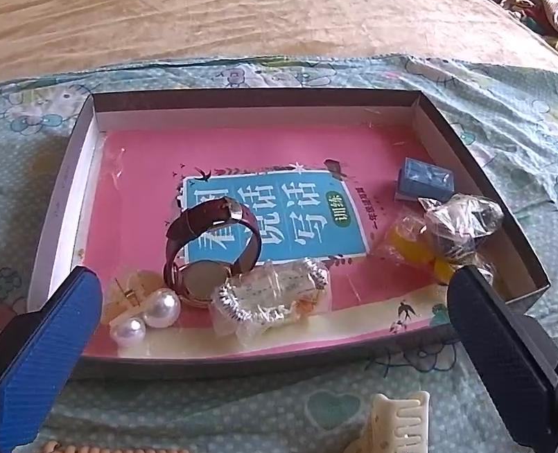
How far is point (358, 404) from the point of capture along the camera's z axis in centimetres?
22.0

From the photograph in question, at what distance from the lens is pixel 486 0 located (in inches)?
29.06

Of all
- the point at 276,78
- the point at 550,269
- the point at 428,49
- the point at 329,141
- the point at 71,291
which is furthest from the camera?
the point at 428,49

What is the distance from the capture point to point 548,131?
430 millimetres

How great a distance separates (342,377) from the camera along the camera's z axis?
8.99 inches

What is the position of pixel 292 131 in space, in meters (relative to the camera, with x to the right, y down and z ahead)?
(0.012, -0.083, 0.366)

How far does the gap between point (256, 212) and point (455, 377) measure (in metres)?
0.174

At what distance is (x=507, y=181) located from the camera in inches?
13.81

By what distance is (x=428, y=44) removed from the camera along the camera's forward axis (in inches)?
21.20

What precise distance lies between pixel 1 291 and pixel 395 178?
308 millimetres

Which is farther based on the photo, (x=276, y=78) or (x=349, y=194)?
(x=276, y=78)

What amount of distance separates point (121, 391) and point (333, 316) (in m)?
0.129

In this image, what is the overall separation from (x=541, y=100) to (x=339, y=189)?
1.189 feet

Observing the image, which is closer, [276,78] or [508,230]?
[508,230]

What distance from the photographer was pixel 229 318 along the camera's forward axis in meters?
0.225

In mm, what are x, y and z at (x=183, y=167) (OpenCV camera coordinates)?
(-74, -45, 324)

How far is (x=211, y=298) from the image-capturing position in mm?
244

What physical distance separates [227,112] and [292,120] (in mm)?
59

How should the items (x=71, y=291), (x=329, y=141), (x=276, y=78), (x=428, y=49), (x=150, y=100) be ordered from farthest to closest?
(x=428, y=49)
(x=276, y=78)
(x=329, y=141)
(x=150, y=100)
(x=71, y=291)

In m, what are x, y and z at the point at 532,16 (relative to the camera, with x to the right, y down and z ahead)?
(0.966, -0.744, 1.251)

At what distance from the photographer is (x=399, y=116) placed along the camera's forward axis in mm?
387

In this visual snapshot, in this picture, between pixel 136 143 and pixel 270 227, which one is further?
pixel 136 143

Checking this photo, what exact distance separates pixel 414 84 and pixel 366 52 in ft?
0.306
